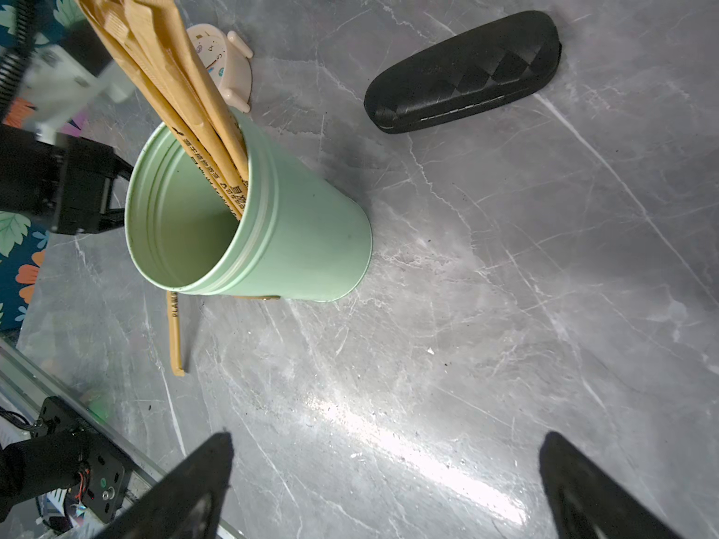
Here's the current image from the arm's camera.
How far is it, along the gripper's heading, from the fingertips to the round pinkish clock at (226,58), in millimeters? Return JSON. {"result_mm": 363}
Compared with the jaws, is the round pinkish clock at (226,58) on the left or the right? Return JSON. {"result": "left"}
